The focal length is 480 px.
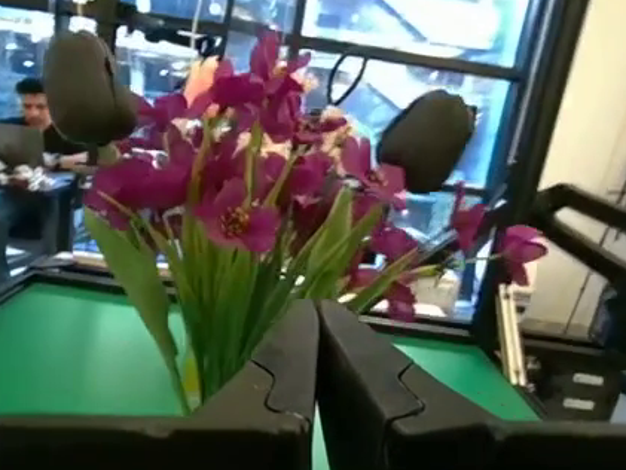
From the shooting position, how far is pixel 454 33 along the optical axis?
136.74 inches

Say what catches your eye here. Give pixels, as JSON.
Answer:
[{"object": "magenta flowers", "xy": [235, 205]}]

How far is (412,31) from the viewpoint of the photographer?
3442mm

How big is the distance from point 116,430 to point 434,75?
3786 mm

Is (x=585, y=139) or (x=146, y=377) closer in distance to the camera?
(x=146, y=377)

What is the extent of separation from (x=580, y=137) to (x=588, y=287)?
1057 mm

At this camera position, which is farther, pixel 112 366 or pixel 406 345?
pixel 406 345

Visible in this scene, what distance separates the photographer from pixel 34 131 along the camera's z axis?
6.950 ft

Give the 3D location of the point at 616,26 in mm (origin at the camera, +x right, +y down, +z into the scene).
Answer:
(1834, -1272, 3104)

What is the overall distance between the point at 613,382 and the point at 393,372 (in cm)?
94.8

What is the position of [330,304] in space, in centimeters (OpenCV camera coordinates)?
(0.3, 1.5, 10.2)

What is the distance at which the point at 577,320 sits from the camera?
3.637 metres

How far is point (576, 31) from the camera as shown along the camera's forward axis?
2.355ft

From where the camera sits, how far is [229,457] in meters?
0.035

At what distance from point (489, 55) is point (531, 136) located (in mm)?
3152

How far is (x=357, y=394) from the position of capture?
0.226 ft

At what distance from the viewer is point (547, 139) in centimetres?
74.8

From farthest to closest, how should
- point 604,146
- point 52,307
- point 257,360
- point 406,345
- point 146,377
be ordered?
1. point 604,146
2. point 406,345
3. point 52,307
4. point 146,377
5. point 257,360
